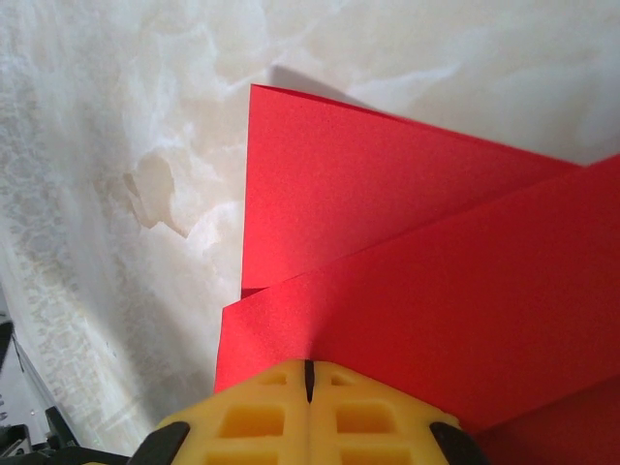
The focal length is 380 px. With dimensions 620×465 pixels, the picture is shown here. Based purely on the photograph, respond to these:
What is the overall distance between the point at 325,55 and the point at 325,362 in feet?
0.211

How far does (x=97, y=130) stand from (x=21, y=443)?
140 mm

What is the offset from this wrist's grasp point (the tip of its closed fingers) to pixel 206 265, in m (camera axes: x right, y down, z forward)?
(-0.033, -0.026, 0.026)

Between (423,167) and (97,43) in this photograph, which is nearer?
(423,167)

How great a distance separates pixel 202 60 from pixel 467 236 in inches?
3.04

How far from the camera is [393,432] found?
6.5 centimetres

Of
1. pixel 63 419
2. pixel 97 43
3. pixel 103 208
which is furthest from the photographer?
pixel 63 419

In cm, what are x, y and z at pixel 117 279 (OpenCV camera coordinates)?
(-9.2, 2.0, 18.1)

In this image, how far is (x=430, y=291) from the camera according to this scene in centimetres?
6.5

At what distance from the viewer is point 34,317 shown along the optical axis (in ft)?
1.278

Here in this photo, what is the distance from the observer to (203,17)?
91 mm

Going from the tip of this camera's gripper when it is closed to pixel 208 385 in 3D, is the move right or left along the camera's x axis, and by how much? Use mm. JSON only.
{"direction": "left", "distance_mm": 38}

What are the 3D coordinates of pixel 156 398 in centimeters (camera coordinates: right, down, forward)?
(-7.5, 7.9, 18.4)

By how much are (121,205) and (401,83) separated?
0.433 feet

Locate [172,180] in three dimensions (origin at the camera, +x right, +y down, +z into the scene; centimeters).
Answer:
(-4.4, -1.8, 12.1)

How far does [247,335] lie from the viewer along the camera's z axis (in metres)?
0.106

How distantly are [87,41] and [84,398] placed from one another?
28.4cm

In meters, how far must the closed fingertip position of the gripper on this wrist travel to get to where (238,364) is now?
0.029

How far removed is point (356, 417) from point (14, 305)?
56.4 cm

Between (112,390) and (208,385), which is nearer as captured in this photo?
(208,385)

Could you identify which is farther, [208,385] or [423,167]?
[208,385]

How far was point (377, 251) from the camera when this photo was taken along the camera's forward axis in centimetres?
7.1

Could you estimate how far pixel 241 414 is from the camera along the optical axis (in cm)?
7.0

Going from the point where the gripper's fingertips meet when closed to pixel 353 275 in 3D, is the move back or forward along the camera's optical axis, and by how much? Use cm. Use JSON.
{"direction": "back", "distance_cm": 1.7}

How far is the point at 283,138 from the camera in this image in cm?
8.0

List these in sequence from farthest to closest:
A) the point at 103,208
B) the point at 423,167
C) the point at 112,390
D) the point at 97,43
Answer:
the point at 112,390, the point at 103,208, the point at 97,43, the point at 423,167

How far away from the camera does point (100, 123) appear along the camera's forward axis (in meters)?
0.150
